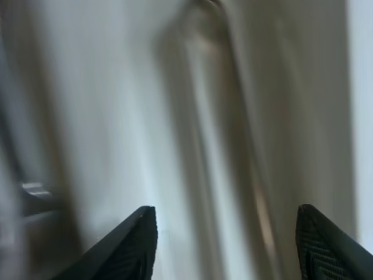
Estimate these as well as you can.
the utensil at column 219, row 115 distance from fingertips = 6.7 cm
